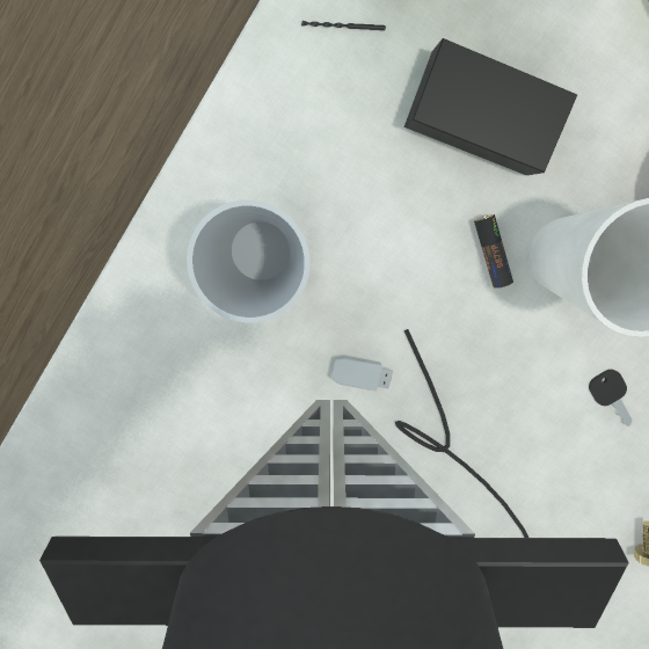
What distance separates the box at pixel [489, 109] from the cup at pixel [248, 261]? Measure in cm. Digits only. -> 18.4
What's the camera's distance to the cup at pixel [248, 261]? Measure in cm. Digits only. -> 36.4
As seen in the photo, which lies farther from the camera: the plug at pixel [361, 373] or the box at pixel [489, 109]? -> plug
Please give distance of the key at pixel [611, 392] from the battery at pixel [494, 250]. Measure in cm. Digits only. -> 14.9
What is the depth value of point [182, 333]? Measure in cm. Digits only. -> 37.6
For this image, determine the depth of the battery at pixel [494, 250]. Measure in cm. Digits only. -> 35.9
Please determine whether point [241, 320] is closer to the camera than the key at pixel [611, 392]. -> Yes.
